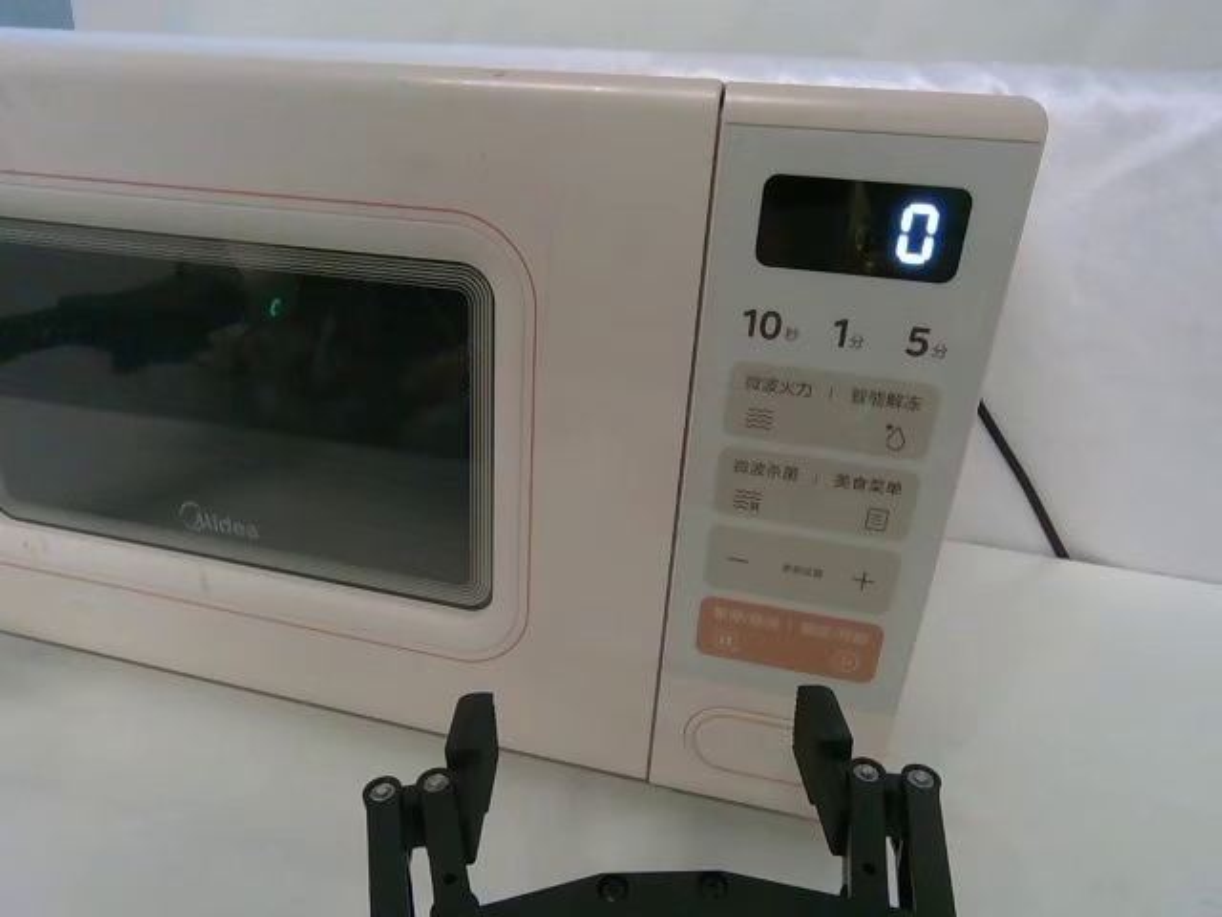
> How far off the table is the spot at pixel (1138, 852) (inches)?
0.0
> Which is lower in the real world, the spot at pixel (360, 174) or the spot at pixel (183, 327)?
spot at pixel (183, 327)
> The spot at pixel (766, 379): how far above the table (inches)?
7.0
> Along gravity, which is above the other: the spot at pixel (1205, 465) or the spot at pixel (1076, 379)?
spot at pixel (1076, 379)
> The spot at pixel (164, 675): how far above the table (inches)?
0.0
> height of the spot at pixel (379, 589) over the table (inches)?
3.0
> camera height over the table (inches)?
9.4
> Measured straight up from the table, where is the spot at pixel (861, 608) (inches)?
4.3
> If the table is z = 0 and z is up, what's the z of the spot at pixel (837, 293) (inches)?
8.0
